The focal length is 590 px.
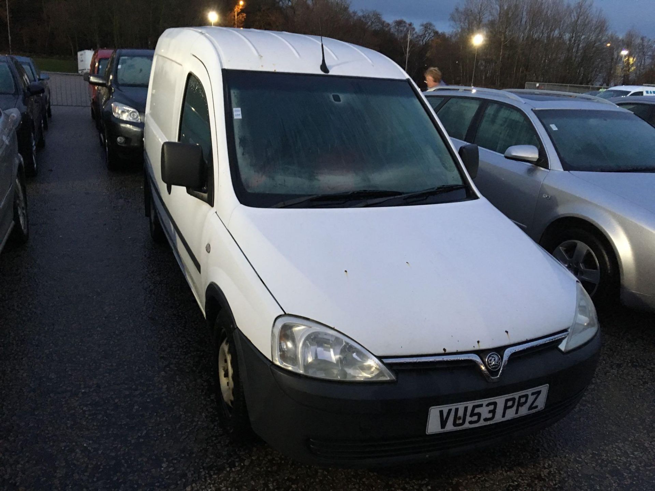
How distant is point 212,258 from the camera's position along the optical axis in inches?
116

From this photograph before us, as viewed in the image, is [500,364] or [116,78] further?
[116,78]

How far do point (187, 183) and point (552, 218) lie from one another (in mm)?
3080

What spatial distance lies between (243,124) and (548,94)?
4350 millimetres

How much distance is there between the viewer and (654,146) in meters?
5.32

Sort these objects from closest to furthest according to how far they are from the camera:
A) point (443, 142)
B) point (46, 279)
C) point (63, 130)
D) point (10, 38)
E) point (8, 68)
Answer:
point (443, 142)
point (46, 279)
point (8, 68)
point (63, 130)
point (10, 38)

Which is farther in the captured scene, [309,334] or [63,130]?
[63,130]

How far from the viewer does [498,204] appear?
5.48 meters

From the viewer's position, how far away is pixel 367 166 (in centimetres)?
329

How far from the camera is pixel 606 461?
2918mm

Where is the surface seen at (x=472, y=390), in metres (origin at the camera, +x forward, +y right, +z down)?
(2.26, 0.56, 0.55)

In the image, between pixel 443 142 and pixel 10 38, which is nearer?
pixel 443 142

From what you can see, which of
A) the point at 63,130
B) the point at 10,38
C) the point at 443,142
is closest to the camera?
the point at 443,142

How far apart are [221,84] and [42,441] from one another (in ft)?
6.74

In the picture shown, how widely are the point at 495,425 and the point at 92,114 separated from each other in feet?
50.1

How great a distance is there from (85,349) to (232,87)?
1854mm

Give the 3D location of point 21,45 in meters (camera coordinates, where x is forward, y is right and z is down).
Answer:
(70.44, -36.48, -23.88)

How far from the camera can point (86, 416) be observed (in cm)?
302

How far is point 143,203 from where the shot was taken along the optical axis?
7.28 m

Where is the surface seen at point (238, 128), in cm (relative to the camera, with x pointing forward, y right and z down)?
(319, -48, -63)

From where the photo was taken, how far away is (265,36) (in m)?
3.87

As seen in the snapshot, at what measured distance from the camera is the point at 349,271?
8.31 feet

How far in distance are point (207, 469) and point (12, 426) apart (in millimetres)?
1032
